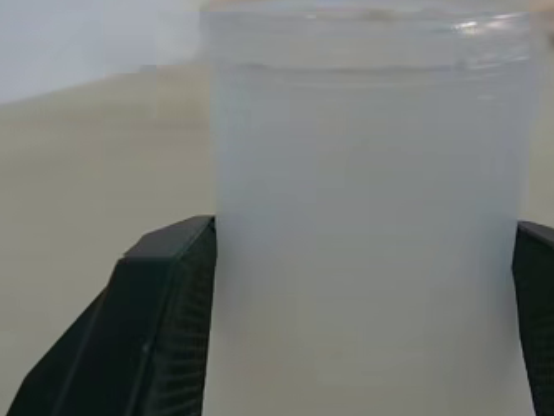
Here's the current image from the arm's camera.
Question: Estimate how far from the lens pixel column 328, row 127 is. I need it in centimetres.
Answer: ~8.4 centimetres

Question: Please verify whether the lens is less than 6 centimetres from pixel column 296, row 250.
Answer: no

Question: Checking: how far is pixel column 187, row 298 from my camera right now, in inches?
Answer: ~3.0 inches

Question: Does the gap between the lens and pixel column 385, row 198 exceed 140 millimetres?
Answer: no

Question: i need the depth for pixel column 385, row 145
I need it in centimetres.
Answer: ~8.4 centimetres

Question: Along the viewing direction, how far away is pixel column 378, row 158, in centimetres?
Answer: ~8.5 centimetres

